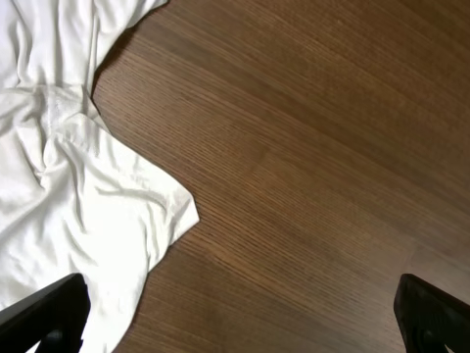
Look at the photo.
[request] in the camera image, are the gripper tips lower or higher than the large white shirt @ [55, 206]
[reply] Lower.
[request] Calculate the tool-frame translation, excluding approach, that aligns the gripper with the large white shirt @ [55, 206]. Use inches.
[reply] Left: 5.1 inches, down: 1.6 inches.
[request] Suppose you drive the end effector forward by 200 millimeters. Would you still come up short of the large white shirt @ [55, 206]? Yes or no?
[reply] No.
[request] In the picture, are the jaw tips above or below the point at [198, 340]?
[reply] Above.
